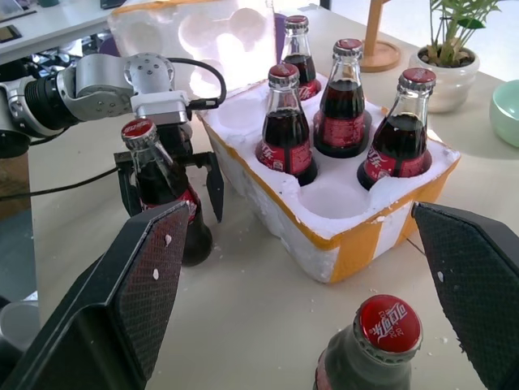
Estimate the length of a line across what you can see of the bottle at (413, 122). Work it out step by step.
Physical size ≈ 9.2 cm
Opposite edges: (390, 175), (435, 75)
Size in pixels = √((435 − 390)² + (175 − 75)²) = 110 px
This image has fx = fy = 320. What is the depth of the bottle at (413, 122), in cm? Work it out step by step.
Distance = focal length × physical size / size in pixels = 320 × 9.2 / 110 = 26.8 cm
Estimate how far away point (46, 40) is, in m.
1.07
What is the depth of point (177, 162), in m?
0.30
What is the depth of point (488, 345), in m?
0.07
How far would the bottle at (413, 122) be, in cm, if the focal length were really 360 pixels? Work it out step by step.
Distance = focal length × physical size / size in pixels = 360 × 9.2 / 110 = 30.1 cm
